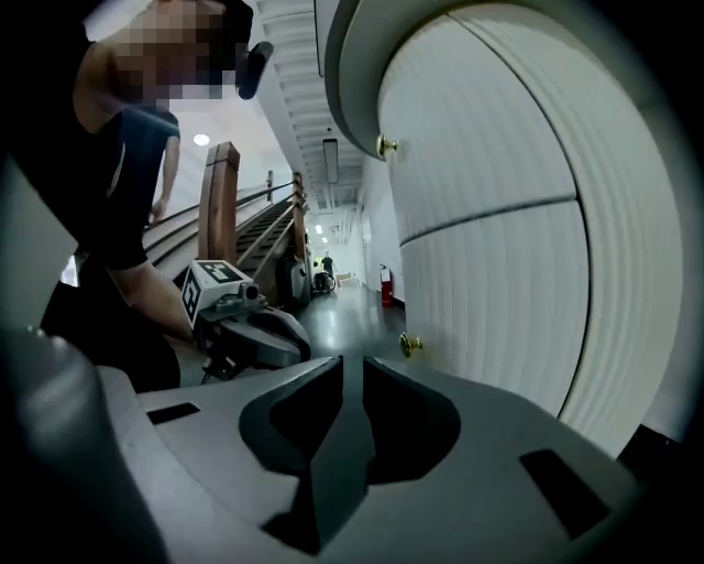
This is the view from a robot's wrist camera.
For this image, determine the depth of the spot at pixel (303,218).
115.7 inches
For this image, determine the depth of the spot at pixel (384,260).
87.6 inches
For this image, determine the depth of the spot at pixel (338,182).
130.7 inches
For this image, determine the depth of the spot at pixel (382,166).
70.3 inches
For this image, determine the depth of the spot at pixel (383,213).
79.3 inches
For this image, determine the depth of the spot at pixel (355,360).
32.1 inches
